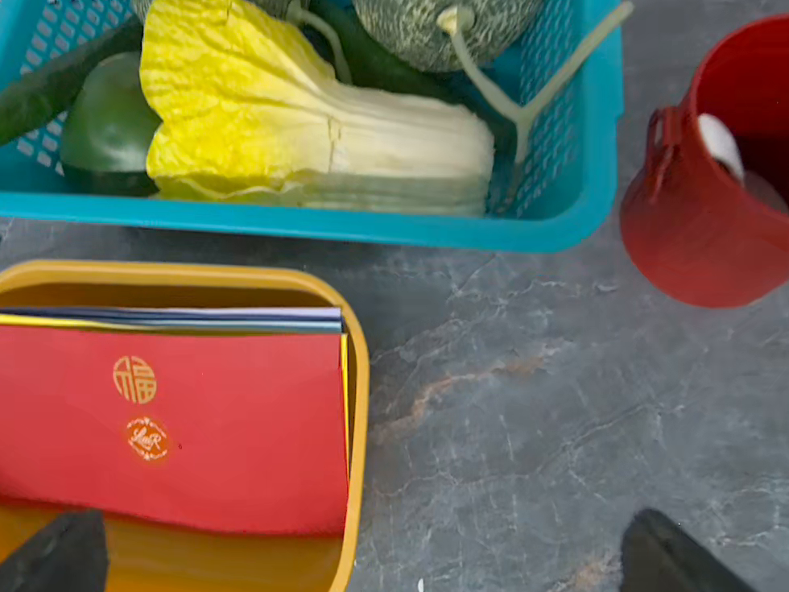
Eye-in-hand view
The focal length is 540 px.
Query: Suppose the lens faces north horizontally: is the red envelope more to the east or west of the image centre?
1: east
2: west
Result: 2
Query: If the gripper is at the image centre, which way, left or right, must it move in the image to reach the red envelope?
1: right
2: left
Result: 2
